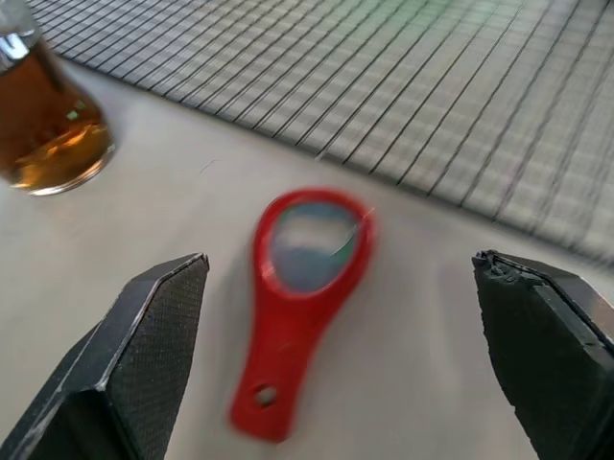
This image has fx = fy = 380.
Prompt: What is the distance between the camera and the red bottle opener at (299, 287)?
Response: The camera is 12.9 cm from the red bottle opener at (299, 287).

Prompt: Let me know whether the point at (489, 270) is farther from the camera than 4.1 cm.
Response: yes

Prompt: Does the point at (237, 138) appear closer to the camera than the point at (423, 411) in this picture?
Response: no

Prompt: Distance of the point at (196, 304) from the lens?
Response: It's roughly 9.5 cm from the lens.

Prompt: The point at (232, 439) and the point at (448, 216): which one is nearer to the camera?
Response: Pretty sure it's the point at (232, 439).

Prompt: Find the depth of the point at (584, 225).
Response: 13.1 cm or so.

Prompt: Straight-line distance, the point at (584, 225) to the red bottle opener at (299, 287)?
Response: Around 10.1 cm, point to point.

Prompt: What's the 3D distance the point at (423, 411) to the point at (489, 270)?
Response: roughly 4.3 cm

